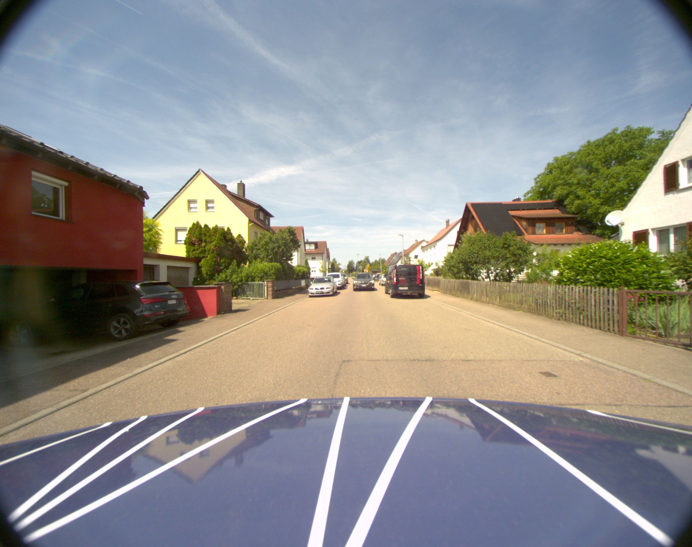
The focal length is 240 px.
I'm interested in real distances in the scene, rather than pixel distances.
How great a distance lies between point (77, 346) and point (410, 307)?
11891 mm

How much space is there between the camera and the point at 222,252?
15.6m

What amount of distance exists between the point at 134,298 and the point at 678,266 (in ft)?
47.8

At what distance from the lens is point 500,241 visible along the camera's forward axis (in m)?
14.2

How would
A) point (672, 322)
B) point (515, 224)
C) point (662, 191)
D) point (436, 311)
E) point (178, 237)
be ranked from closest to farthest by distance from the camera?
point (672, 322) → point (436, 311) → point (662, 191) → point (178, 237) → point (515, 224)

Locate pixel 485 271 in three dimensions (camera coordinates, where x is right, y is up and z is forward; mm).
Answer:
(7095, 232, 12451)

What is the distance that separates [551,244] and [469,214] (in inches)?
374

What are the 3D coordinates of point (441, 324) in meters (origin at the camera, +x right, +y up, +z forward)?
(2.95, -1.53, 7.62)

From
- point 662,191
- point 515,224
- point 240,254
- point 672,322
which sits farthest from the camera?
point 515,224

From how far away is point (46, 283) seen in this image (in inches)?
325

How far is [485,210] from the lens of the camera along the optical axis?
1054 inches

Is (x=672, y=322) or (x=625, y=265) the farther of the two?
(x=625, y=265)

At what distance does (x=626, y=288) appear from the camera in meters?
5.98

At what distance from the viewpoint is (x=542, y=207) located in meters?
26.8

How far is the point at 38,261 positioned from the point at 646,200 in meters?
22.9

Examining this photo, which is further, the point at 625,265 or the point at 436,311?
the point at 436,311

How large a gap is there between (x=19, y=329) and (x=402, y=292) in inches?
548

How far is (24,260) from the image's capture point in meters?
6.12

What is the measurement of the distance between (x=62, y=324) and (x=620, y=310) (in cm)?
1363

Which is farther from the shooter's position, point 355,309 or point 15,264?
point 355,309

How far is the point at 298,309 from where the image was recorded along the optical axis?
1186 cm

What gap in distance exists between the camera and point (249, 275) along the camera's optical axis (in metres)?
15.2

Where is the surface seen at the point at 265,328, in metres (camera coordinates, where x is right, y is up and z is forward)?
(-2.67, -1.69, 7.93)
